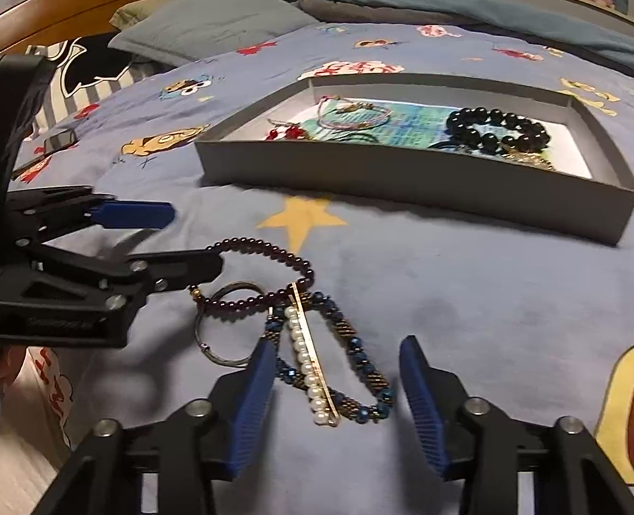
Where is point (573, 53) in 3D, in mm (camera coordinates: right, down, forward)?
(834, -691, 658)

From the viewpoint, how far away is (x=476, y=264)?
0.14 meters

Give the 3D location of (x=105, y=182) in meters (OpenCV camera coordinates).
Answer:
(-0.219, -0.078, 0.277)

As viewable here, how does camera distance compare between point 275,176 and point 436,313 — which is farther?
point 275,176

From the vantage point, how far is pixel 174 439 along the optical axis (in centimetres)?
6.4

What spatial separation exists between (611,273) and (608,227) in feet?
0.09

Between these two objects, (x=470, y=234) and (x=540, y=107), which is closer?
(x=470, y=234)

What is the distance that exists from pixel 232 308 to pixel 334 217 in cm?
7.5

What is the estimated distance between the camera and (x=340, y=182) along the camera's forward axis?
18.8 centimetres

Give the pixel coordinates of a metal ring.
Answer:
[216,321]

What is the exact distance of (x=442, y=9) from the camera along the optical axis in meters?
0.84

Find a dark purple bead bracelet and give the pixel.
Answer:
(260,258)

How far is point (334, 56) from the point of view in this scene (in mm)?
552

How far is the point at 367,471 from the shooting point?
0.343ft

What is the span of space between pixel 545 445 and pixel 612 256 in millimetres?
121

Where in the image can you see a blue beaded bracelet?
(365, 370)

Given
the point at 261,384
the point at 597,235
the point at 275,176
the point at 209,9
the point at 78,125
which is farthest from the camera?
the point at 209,9

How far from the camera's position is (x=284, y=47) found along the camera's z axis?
2.186 ft

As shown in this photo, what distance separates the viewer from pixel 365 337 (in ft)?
0.46

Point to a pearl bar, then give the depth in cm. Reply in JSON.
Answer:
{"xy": [307, 364], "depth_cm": 13.6}

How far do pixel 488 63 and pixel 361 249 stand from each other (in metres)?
0.54
